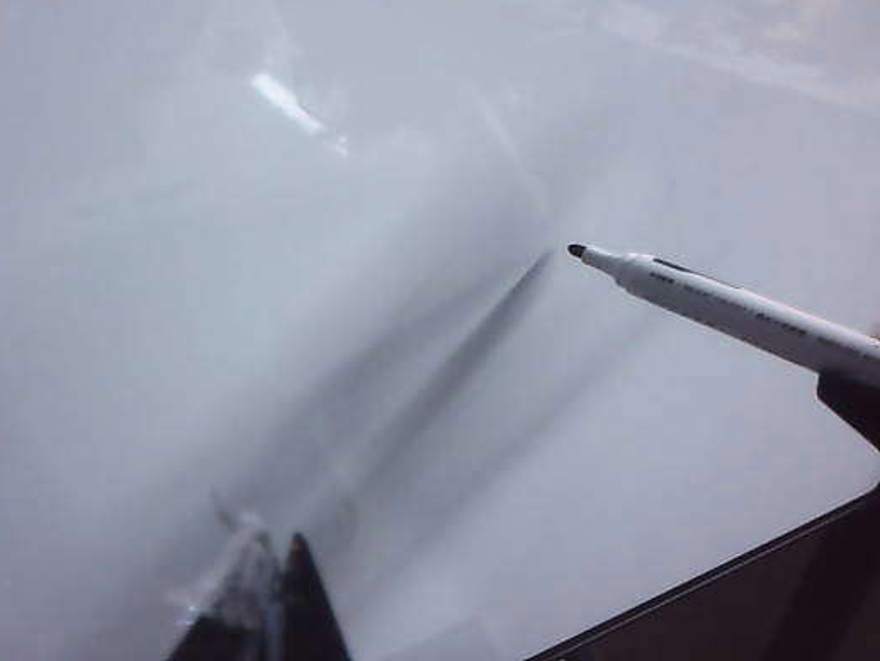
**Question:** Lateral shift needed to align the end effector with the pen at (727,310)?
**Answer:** right 12.0 centimetres

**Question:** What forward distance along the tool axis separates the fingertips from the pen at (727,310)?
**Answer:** about 13.0 centimetres

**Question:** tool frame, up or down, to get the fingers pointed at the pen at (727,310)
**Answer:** down

